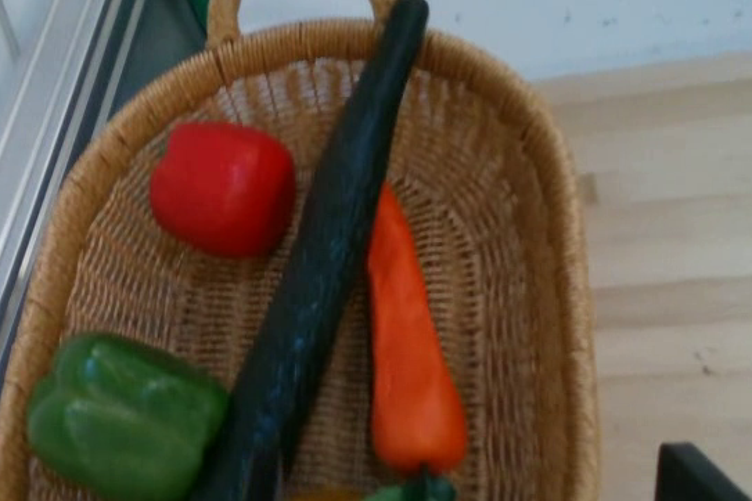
- Which one's nearer, the basket at 569,285 or the red round fruit at 223,187?
A) the red round fruit B) the basket
- B) the basket
- How far away does the orange carrot at 410,361 sit from the point where this was shot?
A) 29.2 inches B) 7.8 inches C) 15.1 inches
- C) 15.1 inches
- Say the depth of the dark cucumber at 315,278.
A) 10.2 inches B) 6.7 inches C) 23.7 inches D) 15.6 inches
- D) 15.6 inches
